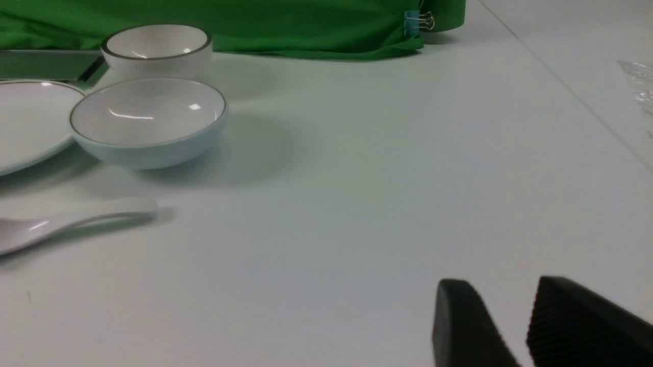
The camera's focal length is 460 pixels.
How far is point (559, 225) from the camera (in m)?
0.362
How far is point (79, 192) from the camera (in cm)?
37.7
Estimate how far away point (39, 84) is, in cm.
48.8
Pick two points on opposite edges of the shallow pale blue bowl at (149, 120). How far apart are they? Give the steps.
Physical span ≈ 12.6 cm
Edges: (72, 129), (226, 118)
Apparent span = sqrt((226 - 72)^2 + (129 - 118)^2) = 154 px
